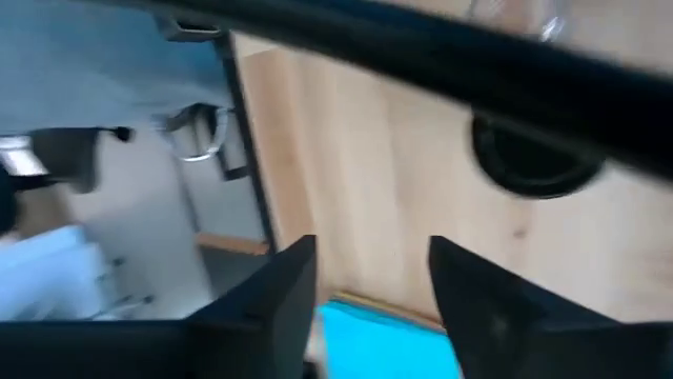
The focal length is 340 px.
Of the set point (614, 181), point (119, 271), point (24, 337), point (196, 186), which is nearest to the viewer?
point (24, 337)

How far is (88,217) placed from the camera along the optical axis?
227.2cm

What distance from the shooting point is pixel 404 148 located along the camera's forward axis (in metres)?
0.249

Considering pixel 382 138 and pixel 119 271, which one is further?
pixel 119 271

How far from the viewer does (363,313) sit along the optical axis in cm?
30.8

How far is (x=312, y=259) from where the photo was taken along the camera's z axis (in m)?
0.092

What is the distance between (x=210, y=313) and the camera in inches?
2.37

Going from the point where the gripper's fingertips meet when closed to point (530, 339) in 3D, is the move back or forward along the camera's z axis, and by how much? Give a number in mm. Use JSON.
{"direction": "back", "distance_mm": 52}

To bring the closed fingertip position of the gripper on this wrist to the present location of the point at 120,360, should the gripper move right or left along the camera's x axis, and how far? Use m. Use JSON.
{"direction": "left", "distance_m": 0.034}

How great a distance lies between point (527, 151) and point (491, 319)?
0.224 feet

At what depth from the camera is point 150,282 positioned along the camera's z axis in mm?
2104

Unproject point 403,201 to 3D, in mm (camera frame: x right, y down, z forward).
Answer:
(49, 8, 263)

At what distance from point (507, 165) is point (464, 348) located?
6.7 cm

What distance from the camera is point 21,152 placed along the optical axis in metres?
0.949

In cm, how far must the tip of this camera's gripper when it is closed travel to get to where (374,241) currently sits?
18.3

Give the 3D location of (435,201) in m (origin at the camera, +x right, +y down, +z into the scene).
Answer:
(0.070, 0.008, 0.249)

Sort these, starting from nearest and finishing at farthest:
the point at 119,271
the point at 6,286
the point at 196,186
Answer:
1. the point at 196,186
2. the point at 6,286
3. the point at 119,271

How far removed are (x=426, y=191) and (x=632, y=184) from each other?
117 millimetres

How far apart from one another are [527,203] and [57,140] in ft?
3.494

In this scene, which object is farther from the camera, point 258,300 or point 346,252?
point 346,252

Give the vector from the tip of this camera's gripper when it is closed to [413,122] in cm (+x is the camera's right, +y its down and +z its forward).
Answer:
(4.1, -6.6, 13.0)

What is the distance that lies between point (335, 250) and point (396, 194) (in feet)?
0.287

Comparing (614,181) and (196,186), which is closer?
(614,181)

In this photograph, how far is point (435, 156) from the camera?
0.781ft

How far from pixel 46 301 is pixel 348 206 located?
8.312ft

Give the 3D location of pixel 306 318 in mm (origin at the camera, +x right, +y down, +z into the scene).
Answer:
(-9, 33, 88)

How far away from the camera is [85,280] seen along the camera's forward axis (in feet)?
7.050
